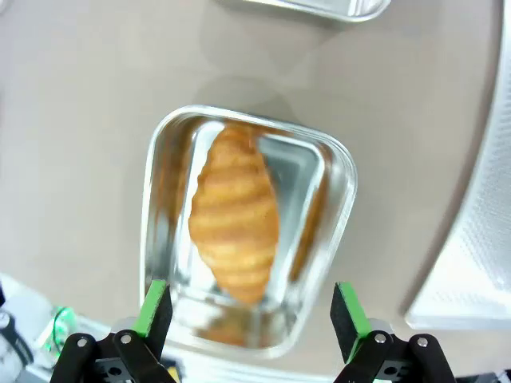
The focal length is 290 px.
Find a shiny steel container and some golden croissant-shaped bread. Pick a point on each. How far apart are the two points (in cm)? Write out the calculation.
Shiny steel container: at (311, 167), depth ≈ 21.7 cm
Golden croissant-shaped bread: at (233, 223), depth ≈ 19.7 cm
Gap across the image ≈ 7.0 cm
Depth gap = 21.7 - 19.7 = 2.0 cm
Distance = √(gap across the image² + depth gap²) = √(7.0² + 2.0²) = 7.3 cm
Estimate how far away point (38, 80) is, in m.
0.209
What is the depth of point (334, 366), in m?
0.303
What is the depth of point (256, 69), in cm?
20.0
